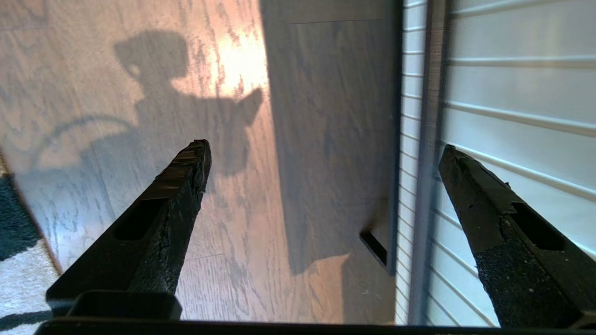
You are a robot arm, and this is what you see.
pixel x=342, y=160 z distance from camera	45.5cm
real distance pixel x=342, y=160 to pixel x=162, y=41	28.2cm
straight-line distance pixel x=184, y=112 to pixel x=54, y=266	26.8cm
real distance pixel x=367, y=232 to pixel x=22, y=19	52.2cm
camera depth of pixel x=54, y=266	39.1cm
